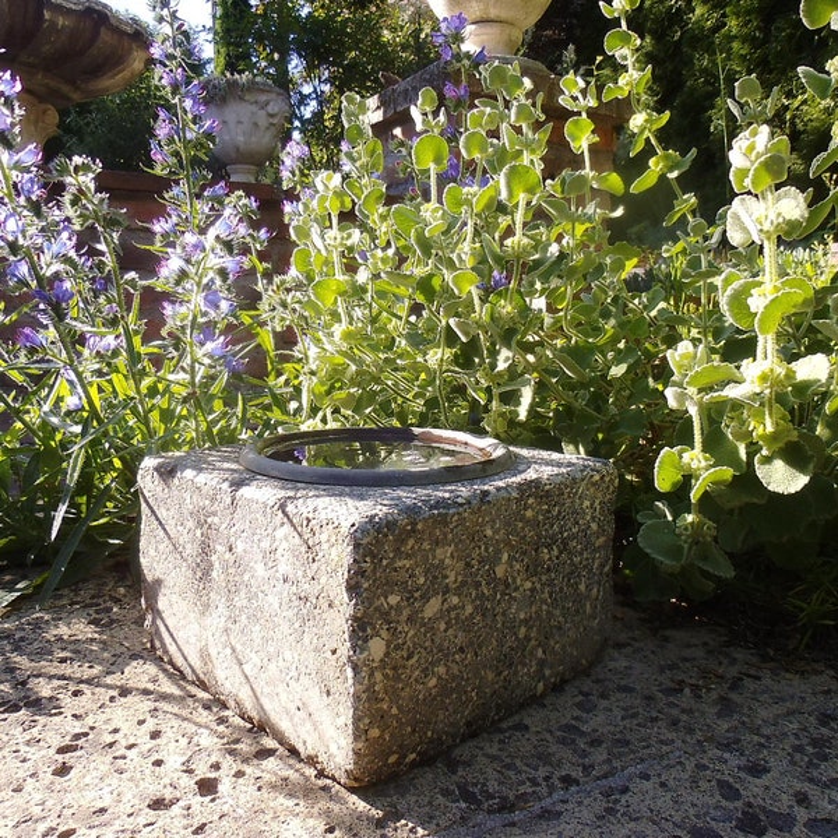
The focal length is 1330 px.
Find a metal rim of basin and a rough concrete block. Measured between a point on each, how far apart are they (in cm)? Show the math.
Metal rim of basin: pixel (328, 475), depth ≈ 106.0 cm
Rough concrete block: pixel (375, 599), depth ≈ 96.7 cm
Difference in the image plane ≈ 9.5 cm
Depth difference = 106.0 − 96.7 = 9.3 cm
Distance = √(difference in the image plane² + depth difference²) = √(9.5² + 9.3²) = 13.3 cm
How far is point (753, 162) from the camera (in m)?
0.978
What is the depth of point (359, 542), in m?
0.957
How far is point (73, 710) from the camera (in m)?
1.093
